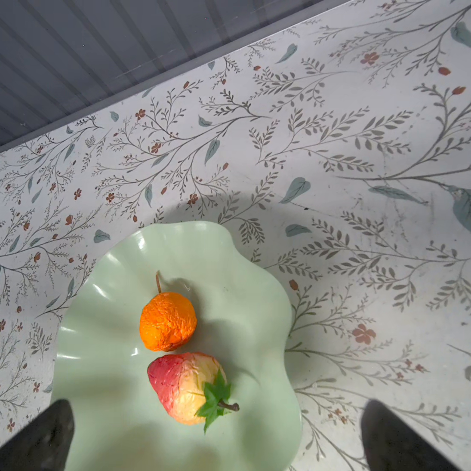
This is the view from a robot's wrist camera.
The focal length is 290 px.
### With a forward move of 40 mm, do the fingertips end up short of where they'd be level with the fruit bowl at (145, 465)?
yep

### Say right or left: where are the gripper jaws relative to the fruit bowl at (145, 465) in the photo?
right

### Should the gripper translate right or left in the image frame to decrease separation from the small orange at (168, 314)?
left

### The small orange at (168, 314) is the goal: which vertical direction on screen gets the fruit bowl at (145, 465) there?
up

